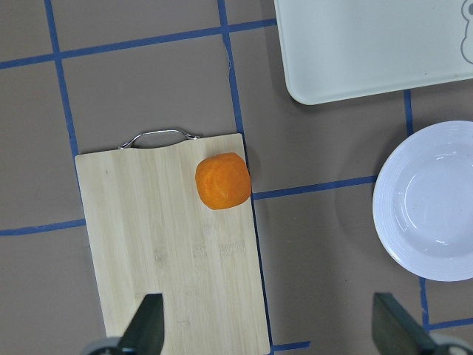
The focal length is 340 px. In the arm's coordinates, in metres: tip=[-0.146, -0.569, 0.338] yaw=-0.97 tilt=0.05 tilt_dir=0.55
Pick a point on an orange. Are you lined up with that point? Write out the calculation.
Orange: at (222, 175)
Where the gripper would land: (248, 203)
Gap right in the image ≈ -0.032 m
Gap up in the image ≈ 0.045 m
Image right, in the arm's axes = (cos(yaw), sin(yaw)) = (cos(-0.97), sin(-0.97)) = (0.565, -0.825)
Image up, in the arm's axes = (-sin(yaw), cos(yaw)) = (0.825, 0.565)
Move = gap right × image right + gap up × image up = -0.032 × (0.565, -0.825) + 0.045 × (0.825, 0.565) = (0.019, 0.052) m
Goal = tip + move = (-0.146, -0.569) + (0.019, 0.052) = (-0.127, -0.517) m
Distance to move = √(0.019² + 0.052²) = 0.055 m
Lined up (within 0.02 m)? 0.055 ≥ 0.02, so no
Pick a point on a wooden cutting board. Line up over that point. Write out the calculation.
Wooden cutting board: at (158, 242)
Where the gripper would land: (248, 203)
Gap right in the image ≈ -0.132 m
Gap up in the image ≈ -0.054 m
Image right, in the arm's axes = (cos(yaw), sin(yaw)) = (cos(-0.97), sin(-0.97)) = (0.565, -0.825)
Image up, in the arm's axes = (-sin(yaw), cos(yaw)) = (0.825, 0.565)
Move = gap right × image right + gap up × image up = -0.132 × (0.565, -0.825) + (-0.054) × (0.825, 0.565) = (-0.119, 0.078) m
Goal = tip + move = (-0.146, -0.569) + (-0.119, 0.078) = (-0.265, -0.491) m
Distance to move = √((-0.119)² + 0.078²) = 0.142 m
Lined up already (within 0.02 m)? 0.142 ≥ 0.02, so no
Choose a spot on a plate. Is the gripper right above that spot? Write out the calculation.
Plate: at (423, 196)
Where the gripper would land: (248, 203)
Gap right in the image ≈ 0.250 m
Gap up in the image ≈ 0.004 m
Image right, in the arm's axes = (cos(yaw), sin(yaw)) = (cos(-0.97), sin(-0.97)) = (0.565, -0.825)
Image up, in the arm's axes = (-sin(yaw), cos(yaw)) = (0.825, 0.565)
Move = gap right × image right + gap up × image up = 0.250 × (0.565, -0.825) + 0.004 × (0.825, 0.565) = (0.145, -0.204) m
Goal = tip + move = (-0.146, -0.569) + (0.145, -0.204) = (-0.001, -0.773) m
Distance to move = √(0.145² + (-0.204)²) = 0.250 m
Lined up (within 0.02 m)? 0.250 ≥ 0.02, so no
